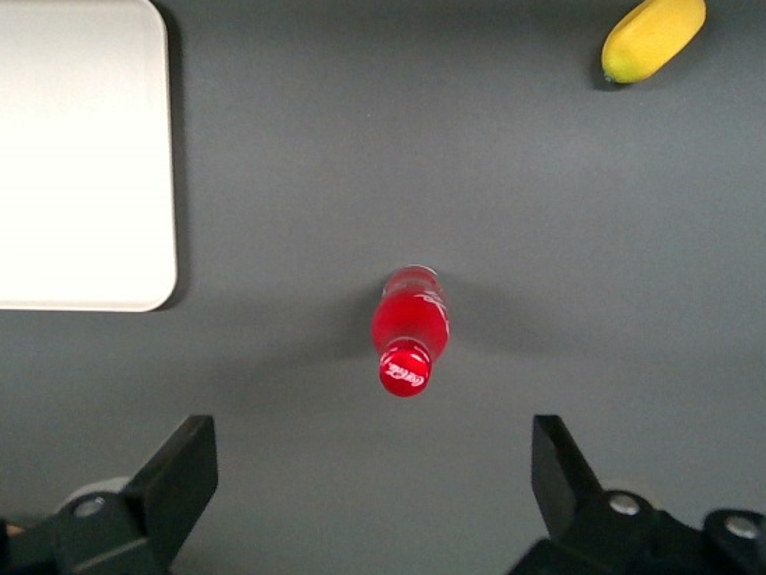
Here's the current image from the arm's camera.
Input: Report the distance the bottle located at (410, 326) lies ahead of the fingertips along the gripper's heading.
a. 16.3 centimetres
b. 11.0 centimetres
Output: a. 16.3 centimetres
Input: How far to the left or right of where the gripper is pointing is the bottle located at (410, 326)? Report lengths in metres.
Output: right by 0.013 metres
